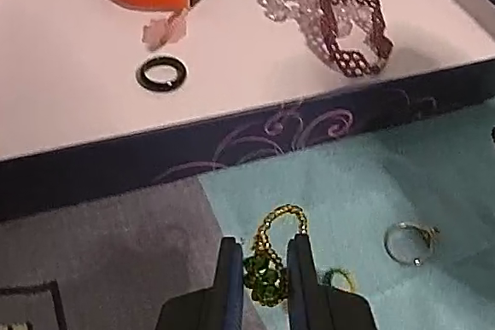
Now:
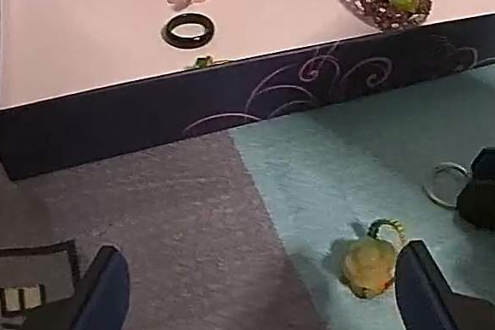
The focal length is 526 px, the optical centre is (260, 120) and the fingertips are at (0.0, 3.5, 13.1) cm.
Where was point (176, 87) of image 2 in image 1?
[149, 139]
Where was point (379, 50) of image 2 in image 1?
[341, 104]
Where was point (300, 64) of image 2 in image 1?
[266, 119]
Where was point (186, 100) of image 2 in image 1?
[158, 149]
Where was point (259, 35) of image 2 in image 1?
[229, 79]
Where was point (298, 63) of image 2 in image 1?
[264, 119]
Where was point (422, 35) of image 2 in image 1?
[383, 90]
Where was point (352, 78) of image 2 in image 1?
[314, 130]
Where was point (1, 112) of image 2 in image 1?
out of view
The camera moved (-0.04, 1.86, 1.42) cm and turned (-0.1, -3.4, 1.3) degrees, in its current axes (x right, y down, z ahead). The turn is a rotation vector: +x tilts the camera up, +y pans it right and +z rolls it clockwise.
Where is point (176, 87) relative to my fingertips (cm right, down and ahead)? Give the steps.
Match in image 1: (149, 139)
Lens distortion: small
Corrected for the turn = (149, 139) rotated by (0.1, 3.4, -1.3) degrees = (182, 140)
Disparity in y = 140 - 87 = 53 px
Pixels from centre = 140 - 120 = 20 px
Depth = (focal length · move down - pixels from centre · move ahead) / disparity = (526 · 1.86 - 20 · 1.42) / 53 = (978.36 - 28.4) / 53 = 949.96 / 53 = 17.9 cm
Right of the camera = (x - centre x) · depth / focal length = (176 - 260) · 17.9 / 526 = -2.9 cm
Down from the camera = (y - centre y) · depth / focal length = (87 - 120) · 17.9 / 526 = -1.1 cm
From the fingertips = (right, down, depth) - fingertips = (-2.9, -1.1, 17.9) - (0.0, 3.5, 13.1) = (-2.9, -4.6, 4.8) cm
Between the fingers? no
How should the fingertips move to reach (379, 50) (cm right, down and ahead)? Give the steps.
Match in image 1: (341, 104)
Lens distortion: small
Corrected for the turn = (341, 104) rotated by (0.1, 3.4, -1.3) degrees = (373, 101)
Disparity in y = 101 - 50 = 51 px
Pixels from centre = 101 - 120 = -19 px
Depth = (focal length · move down - pixels from centre · move ahead) / disparity = (526 · 1.86 - (-19) · 1.42) / 51 = (978.36 - (-26.98)) / 51 = 1005.34 / 51 = 19.7 cm
Right of the camera ≈ 4.6 cm
Down from the camera ≈ -2.6 cm
From the fingertips = (right, down, depth) - fingertips = (4.6, -2.6, 19.7) - (0.0, 3.5, 13.1) = (4.6, -6.1, 6.6) cm
Between the fingers? no
